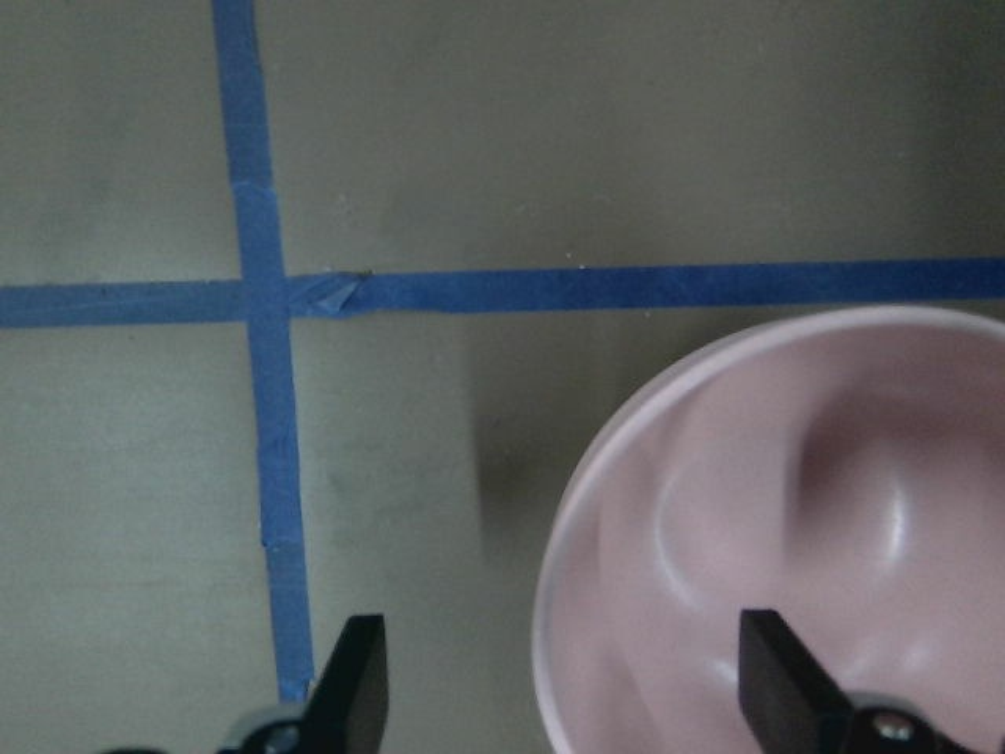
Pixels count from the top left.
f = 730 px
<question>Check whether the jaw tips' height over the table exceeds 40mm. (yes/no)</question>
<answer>no</answer>
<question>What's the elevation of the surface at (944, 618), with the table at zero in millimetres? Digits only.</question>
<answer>16</answer>
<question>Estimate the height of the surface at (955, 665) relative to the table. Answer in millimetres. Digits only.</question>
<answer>22</answer>
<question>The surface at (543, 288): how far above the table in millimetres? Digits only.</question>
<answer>0</answer>
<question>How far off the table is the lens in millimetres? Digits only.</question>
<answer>175</answer>
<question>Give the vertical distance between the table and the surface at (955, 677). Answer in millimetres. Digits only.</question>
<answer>23</answer>
